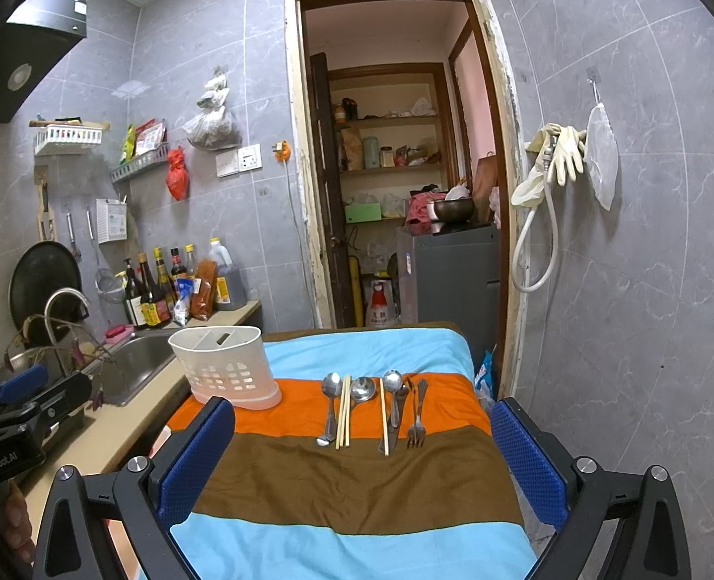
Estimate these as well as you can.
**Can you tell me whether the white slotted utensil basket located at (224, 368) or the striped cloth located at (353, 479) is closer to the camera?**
I'd say the striped cloth.

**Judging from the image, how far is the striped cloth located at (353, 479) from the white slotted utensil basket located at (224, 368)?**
Looks like 258 mm.

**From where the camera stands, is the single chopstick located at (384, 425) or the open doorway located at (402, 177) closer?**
The single chopstick, it seems.

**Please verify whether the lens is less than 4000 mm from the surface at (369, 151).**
yes

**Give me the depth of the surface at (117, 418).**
Close to 419 mm.

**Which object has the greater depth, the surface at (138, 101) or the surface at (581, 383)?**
My answer is the surface at (138, 101).

